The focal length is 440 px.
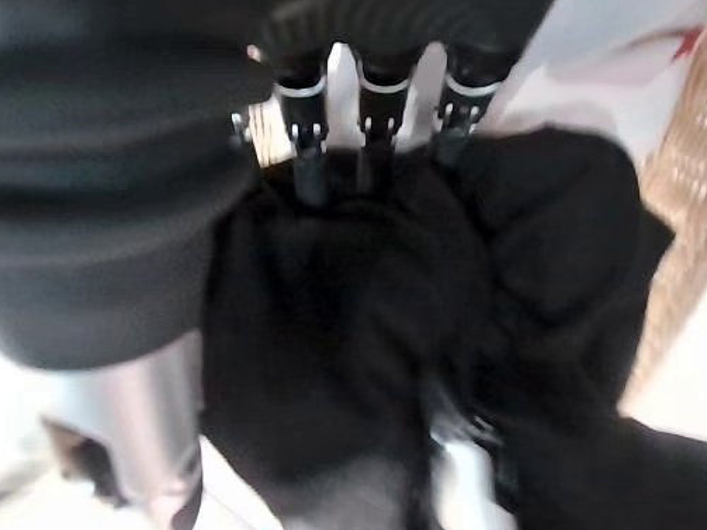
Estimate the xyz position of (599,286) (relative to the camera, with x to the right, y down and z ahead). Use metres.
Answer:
(0.092, 0.009, 0.176)

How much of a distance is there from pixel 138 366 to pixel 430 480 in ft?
0.38

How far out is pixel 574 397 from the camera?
164 millimetres

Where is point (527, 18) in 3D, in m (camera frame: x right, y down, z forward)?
(0.028, -0.039, 0.078)

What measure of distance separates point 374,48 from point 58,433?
11.3cm

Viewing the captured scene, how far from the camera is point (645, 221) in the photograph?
183 millimetres

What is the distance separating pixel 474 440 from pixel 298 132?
4.80 inches

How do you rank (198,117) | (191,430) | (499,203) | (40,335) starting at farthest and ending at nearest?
(499,203)
(191,430)
(40,335)
(198,117)

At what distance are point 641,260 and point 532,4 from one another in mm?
141

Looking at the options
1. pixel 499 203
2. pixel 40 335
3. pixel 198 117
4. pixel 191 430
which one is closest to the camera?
pixel 198 117

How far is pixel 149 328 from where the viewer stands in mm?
96

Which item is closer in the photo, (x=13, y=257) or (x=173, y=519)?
(x=13, y=257)

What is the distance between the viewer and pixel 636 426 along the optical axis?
0.17m

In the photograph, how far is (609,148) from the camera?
0.17 m

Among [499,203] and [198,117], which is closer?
[198,117]

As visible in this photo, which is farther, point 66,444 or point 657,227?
point 657,227

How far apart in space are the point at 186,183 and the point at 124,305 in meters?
0.04

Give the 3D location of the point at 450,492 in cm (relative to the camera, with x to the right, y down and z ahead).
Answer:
(3.5, 8.1, 15.6)

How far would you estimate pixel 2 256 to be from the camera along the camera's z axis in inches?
2.78

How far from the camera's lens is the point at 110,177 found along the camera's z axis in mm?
65

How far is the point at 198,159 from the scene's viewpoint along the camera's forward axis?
7.2 centimetres

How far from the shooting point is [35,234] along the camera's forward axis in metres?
0.07

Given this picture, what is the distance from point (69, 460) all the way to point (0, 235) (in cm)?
6.9
